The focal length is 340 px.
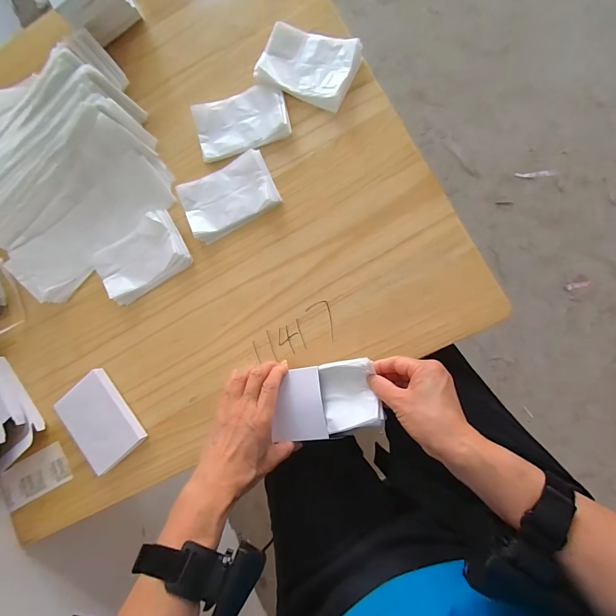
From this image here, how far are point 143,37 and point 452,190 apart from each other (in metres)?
0.73

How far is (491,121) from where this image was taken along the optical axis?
86.6 cm

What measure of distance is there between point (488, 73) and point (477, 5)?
155 millimetres

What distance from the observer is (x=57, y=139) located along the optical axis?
17.87 inches

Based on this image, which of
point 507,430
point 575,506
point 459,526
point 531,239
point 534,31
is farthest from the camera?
point 534,31

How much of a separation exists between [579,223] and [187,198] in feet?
3.03

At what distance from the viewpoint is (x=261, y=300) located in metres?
0.47

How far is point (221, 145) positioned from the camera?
0.47 meters

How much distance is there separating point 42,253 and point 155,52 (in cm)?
34.3

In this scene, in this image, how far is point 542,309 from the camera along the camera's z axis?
2.702ft

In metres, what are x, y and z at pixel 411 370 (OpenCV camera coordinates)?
(0.106, 0.065, 0.348)

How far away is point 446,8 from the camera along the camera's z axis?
2.786 feet

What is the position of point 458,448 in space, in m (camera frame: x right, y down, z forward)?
(0.125, 0.117, 0.282)

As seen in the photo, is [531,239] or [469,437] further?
[531,239]

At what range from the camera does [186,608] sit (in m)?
0.27

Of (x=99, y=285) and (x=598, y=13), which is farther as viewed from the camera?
(x=598, y=13)

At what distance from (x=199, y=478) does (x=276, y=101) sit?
46.6 centimetres

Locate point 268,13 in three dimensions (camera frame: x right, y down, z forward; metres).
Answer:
(-0.058, -0.428, 0.491)

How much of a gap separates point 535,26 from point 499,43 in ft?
0.73

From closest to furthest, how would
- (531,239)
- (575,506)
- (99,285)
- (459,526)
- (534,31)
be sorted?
(575,506) < (459,526) < (99,285) < (531,239) < (534,31)

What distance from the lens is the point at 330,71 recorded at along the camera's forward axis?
449 millimetres

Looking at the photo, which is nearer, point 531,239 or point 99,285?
point 99,285

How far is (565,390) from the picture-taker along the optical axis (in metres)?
0.79
